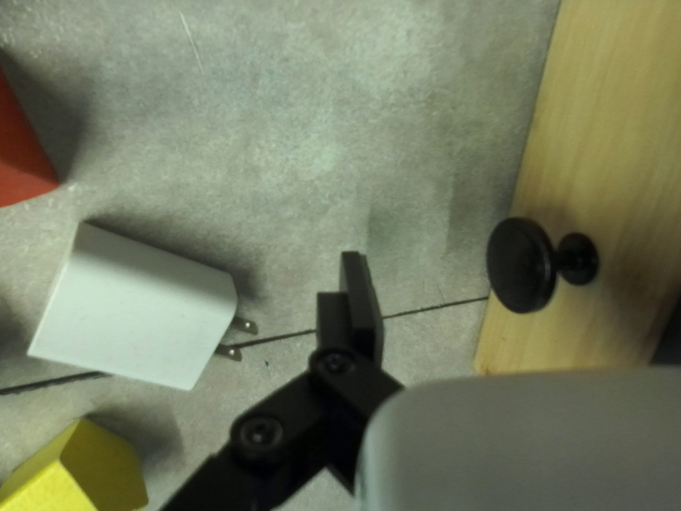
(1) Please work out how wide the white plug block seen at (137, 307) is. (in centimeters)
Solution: 5.2 centimeters
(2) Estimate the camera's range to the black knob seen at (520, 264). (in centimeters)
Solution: 16.5 centimeters
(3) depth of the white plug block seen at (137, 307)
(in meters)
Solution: 0.150 meters
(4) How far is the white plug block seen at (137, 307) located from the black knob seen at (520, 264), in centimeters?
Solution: 12.2 centimeters
